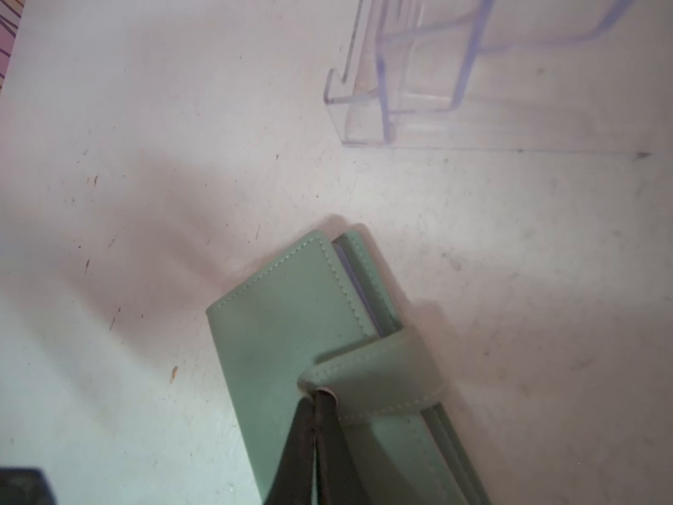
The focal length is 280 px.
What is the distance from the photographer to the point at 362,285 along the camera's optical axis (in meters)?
0.11

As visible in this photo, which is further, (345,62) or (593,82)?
(345,62)

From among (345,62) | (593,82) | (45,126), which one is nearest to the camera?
(593,82)

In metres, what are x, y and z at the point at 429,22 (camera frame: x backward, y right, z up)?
(-0.118, 0.037, 0.087)

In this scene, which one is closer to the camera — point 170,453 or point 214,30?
point 170,453

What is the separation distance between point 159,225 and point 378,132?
143mm

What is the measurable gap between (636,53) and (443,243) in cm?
7.4

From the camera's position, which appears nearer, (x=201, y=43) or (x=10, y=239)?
(x=201, y=43)

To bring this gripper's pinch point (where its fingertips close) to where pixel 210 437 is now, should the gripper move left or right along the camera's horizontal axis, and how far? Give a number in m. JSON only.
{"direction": "left", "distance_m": 0.053}

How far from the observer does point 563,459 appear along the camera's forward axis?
0.286 feet

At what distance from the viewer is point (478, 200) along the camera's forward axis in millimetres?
103

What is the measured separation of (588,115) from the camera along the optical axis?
9.5 centimetres

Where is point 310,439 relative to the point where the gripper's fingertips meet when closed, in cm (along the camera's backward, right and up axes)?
(2.1, 0.3, 0.5)

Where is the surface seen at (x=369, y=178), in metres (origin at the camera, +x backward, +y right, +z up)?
(-0.119, 0.013, 0.029)

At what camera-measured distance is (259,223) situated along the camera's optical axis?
0.14m

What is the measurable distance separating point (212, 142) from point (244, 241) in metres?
0.06

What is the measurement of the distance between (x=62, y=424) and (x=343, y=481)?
0.816 ft

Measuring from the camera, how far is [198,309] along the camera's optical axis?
147 millimetres

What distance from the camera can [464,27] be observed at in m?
0.11

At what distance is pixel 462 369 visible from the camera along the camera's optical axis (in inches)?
3.90

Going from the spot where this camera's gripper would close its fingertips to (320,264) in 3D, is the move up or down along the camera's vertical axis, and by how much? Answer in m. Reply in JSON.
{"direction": "up", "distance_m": 0.046}

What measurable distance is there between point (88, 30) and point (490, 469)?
1.350 ft

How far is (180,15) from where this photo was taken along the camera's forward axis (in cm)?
18.7

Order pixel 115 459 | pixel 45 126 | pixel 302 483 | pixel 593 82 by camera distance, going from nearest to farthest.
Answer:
pixel 302 483, pixel 593 82, pixel 115 459, pixel 45 126

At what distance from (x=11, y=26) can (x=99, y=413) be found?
1.725ft

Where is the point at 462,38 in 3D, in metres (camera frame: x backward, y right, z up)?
(-0.112, 0.047, 0.076)

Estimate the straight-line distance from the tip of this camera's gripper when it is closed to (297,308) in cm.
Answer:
3.3
